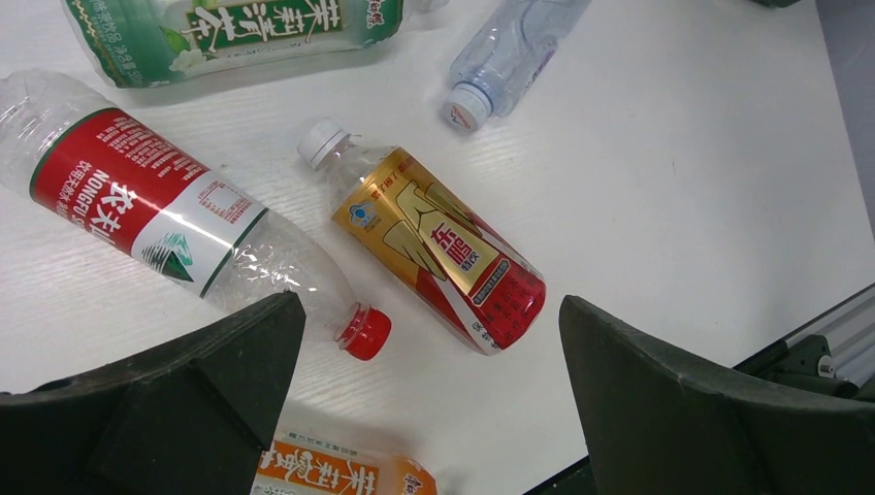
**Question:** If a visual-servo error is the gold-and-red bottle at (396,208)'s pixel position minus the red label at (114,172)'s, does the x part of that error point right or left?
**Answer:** Right

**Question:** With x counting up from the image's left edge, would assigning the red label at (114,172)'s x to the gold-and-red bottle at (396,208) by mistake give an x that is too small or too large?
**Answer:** Too small

